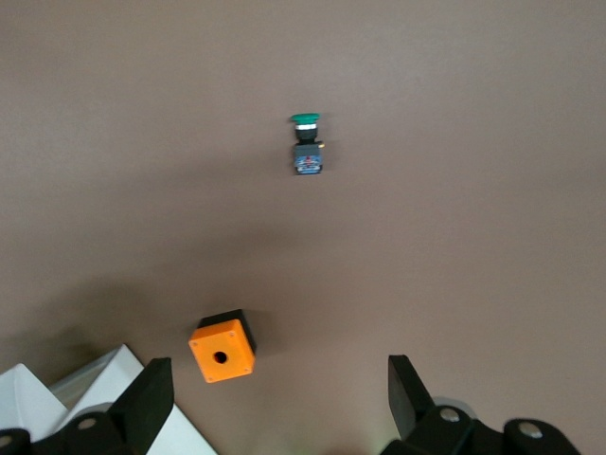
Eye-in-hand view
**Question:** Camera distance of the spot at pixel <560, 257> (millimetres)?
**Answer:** About 546 millimetres from the camera.

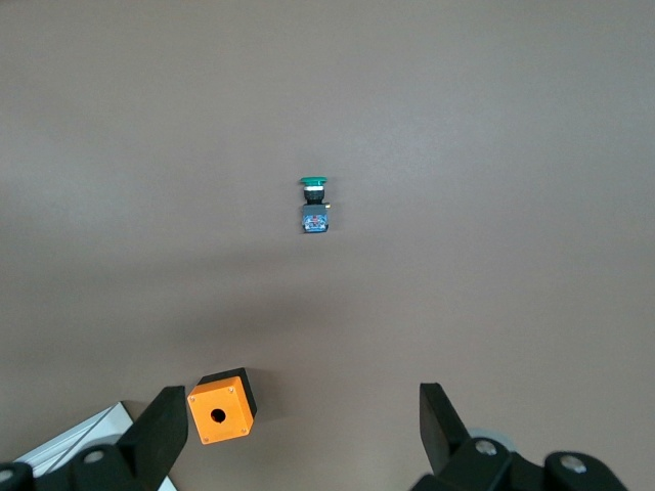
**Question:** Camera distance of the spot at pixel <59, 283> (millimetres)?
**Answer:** About 613 millimetres from the camera.

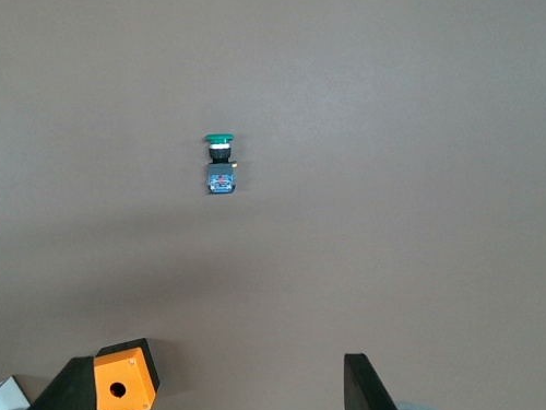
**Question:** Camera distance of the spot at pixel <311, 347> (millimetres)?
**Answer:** About 626 millimetres from the camera.

